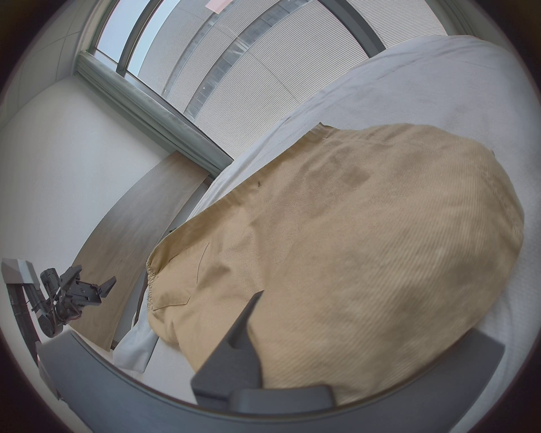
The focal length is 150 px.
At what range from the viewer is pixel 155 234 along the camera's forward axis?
786 mm

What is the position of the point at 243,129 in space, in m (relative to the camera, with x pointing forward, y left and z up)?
(1.045, 0.209, 0.694)

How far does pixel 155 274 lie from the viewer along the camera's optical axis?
34.1cm

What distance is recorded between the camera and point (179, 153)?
114.1 centimetres

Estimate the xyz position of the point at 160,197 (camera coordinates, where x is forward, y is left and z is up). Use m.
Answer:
(0.897, 0.788, 0.141)

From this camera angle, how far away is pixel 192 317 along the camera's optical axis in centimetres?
16.7

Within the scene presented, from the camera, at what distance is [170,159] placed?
3.473ft

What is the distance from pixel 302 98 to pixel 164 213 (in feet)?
4.035

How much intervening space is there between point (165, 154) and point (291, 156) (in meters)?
1.408

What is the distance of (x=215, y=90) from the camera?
861 mm

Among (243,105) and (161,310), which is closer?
(161,310)

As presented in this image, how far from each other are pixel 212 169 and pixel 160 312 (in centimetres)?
122.3

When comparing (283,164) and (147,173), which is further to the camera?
(147,173)

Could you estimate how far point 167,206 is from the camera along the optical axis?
90.8 centimetres

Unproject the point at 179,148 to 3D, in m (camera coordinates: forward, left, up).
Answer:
(1.084, 0.789, 0.593)

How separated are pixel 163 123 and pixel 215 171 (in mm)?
622

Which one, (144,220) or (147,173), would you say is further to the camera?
(147,173)

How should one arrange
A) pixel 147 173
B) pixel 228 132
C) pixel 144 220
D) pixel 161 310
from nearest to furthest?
1. pixel 161 310
2. pixel 144 220
3. pixel 147 173
4. pixel 228 132

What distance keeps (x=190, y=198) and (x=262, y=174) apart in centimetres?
106.0

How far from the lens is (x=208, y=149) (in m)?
1.096

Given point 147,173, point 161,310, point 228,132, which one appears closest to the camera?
point 161,310

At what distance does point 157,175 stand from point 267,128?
0.924 m

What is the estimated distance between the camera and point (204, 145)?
1.069 m
